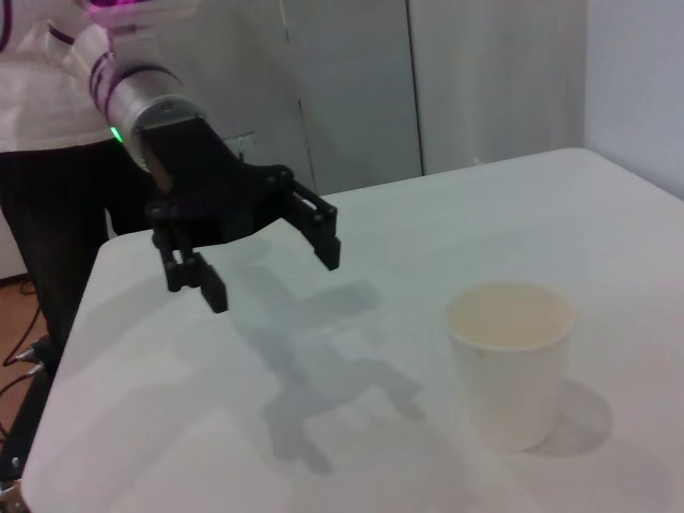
Operator: How far from the camera would you say the surface at 319,371 is? Give it in centimeters.
Robot: 48.3
Operator: How far back from the lens is the surface at 407,247? Give it in centimeters.
Robot: 64.4
Operator: Estimate how far from the lens the surface at 611,154 is. Give it in centimeters.
Robot: 79.2
Operator: distance camera the surface at 231,83
Give it in centimeters.
Robot: 141.8
